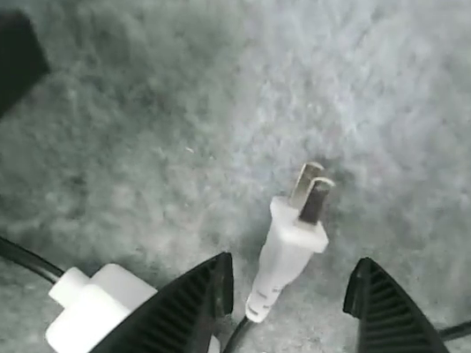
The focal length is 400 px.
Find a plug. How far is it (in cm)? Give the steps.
Pixel: (297, 234)
Edge pixels: (266, 237), (322, 251)
Size in pixels = √((322 − 266)² + (251 − 237)²) = 58 px
True size ≈ 1.8 cm
Distance from the camera = focal length × true size / size in pixels = 400 × 1.8 / 58 = 12.4 cm
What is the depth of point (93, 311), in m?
0.122
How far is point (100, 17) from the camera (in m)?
0.110
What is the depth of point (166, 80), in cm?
11.5
